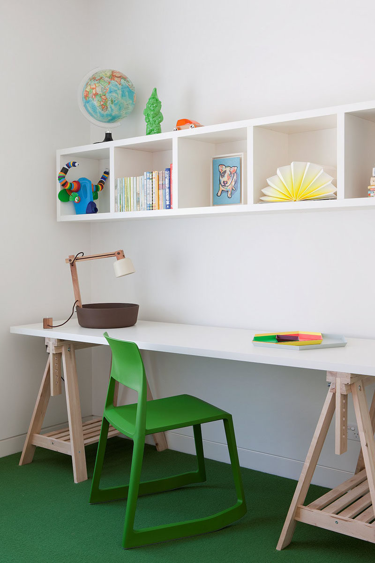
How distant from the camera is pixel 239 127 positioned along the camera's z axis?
246cm

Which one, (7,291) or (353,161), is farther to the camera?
(7,291)

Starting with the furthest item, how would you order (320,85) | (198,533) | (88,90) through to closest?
(88,90), (320,85), (198,533)

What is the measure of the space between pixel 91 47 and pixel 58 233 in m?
1.21

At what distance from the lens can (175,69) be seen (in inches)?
120

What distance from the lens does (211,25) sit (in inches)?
113

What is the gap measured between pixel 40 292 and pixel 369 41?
217 cm

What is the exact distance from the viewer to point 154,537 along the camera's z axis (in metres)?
2.07

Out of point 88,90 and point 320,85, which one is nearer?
point 320,85

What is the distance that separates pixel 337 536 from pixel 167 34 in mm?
2636

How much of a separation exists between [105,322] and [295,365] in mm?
1192

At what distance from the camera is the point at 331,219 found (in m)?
2.51

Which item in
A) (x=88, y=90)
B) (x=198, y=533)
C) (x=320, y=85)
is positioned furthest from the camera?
(x=88, y=90)

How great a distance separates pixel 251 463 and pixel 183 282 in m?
1.02

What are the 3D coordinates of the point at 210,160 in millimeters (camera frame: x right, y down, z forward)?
(117, -620, 2824)

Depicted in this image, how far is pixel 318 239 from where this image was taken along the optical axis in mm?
2555

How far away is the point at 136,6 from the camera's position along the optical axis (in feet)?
10.5

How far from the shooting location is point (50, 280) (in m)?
3.31

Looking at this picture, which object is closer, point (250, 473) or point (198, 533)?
point (198, 533)

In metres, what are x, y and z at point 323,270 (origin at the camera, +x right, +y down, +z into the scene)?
(0.63, -0.05, 2.55)

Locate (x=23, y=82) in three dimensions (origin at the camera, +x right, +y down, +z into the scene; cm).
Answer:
(-93, -113, 311)

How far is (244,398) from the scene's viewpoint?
2.85 meters

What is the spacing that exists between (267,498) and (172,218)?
1526 millimetres
